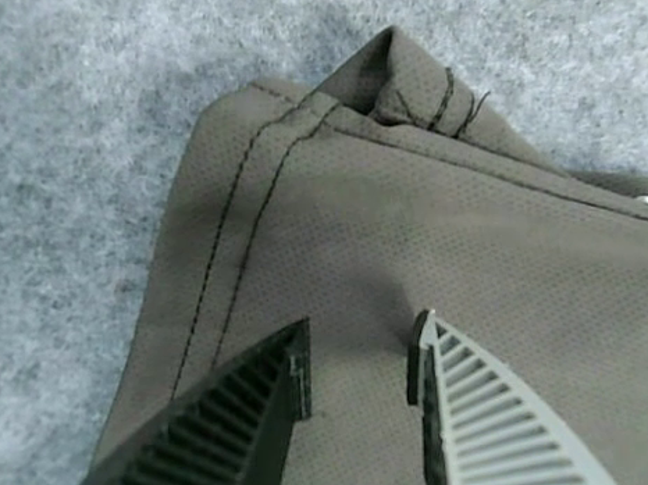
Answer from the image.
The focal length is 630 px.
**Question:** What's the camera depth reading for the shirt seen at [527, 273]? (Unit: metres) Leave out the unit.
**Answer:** 0.141

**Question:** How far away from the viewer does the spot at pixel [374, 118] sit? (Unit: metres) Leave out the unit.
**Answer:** 0.136

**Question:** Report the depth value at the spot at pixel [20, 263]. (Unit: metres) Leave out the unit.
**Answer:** 0.136

